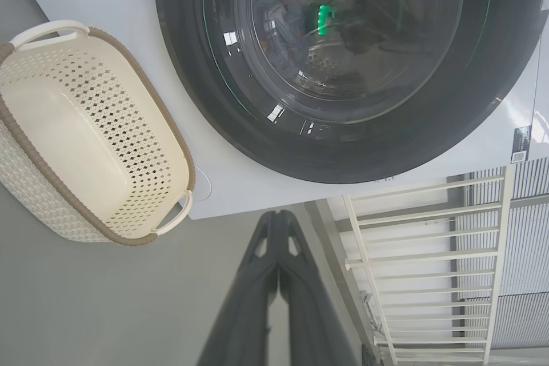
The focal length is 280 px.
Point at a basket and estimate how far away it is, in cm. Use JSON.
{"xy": [73, 136], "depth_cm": 45.7}
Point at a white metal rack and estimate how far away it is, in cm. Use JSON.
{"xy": [423, 259], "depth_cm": 176.7}
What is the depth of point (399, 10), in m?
0.355
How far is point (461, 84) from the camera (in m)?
0.347
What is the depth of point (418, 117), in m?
0.382
